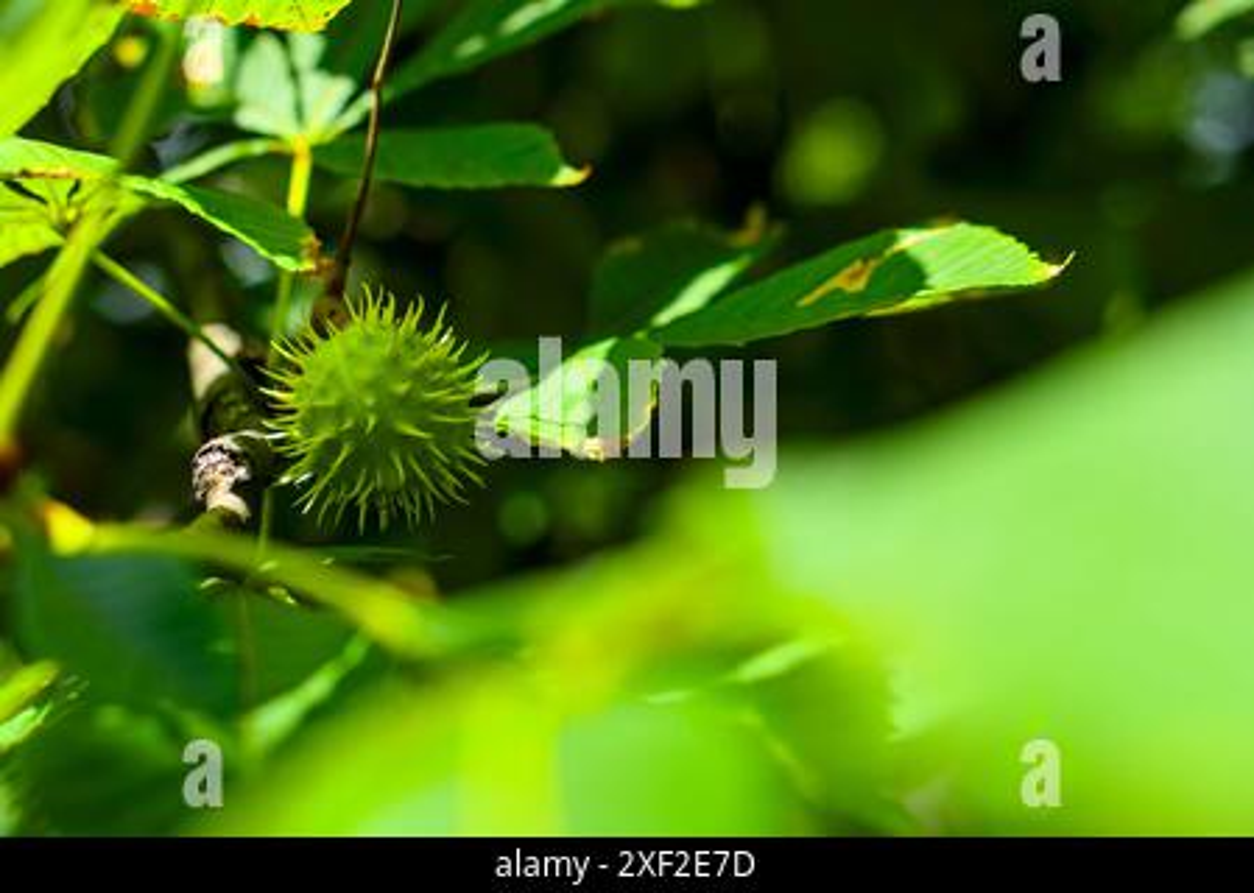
<question>How far from the camera would you say the thin stalk at (286, 302) is (centimeters)?</question>
<answer>Around 61.9 centimetres.</answer>
<question>please estimate depth for the sunlit leaf at (867, 283)
(Unit: centimeters)</question>
<answer>Around 55.8 centimetres.</answer>
<question>Where along the depth axis is the spiky seed pod, counting from the camera (centimeters)?</question>
<answer>Around 56.6 centimetres.</answer>
<question>Find out if the spot at (1219, 498) is farther than 60 centimetres from the camera
True or false?</question>
<answer>False.</answer>
<question>the camera and the shaded leaf at (459, 157) less than 30 centimetres apart? True or false?</question>
<answer>False.</answer>
<question>what is distance between the spot at (481, 648) and the shaded leaf at (459, 157)
(Unit: centimeters)</question>
<answer>Around 28.5 centimetres.</answer>
